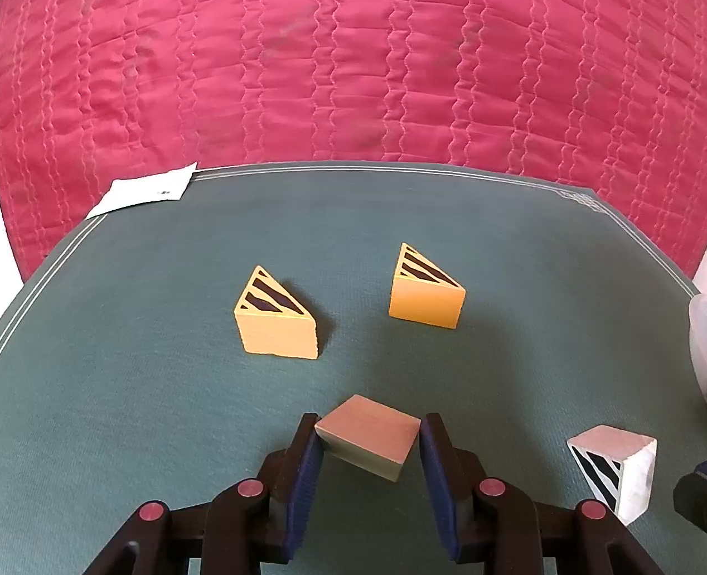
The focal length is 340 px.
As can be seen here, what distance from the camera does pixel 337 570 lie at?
0.308 ft

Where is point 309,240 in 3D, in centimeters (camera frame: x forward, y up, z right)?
(27.9, 3.9, -3.6)

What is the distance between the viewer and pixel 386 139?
1.520 ft

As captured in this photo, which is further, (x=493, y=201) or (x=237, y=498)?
(x=493, y=201)

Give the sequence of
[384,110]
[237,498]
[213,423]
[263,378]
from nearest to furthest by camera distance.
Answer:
[237,498]
[213,423]
[263,378]
[384,110]

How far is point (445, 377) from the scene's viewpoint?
0.17 meters

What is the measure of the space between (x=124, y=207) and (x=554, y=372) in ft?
1.56

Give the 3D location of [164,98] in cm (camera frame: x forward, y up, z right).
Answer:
(40.1, 28.9, -28.0)

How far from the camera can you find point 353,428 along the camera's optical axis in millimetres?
103

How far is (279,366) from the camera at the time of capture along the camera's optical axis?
0.570ft

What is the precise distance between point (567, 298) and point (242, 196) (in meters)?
0.33

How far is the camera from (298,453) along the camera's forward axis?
9.0 centimetres

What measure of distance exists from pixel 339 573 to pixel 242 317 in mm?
123

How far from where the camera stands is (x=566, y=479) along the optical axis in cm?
11.9

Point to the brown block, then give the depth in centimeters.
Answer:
[368,438], 9.8 centimeters

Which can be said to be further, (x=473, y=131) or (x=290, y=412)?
(x=473, y=131)

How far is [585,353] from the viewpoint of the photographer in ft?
0.61

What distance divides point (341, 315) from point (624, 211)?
2.080ft
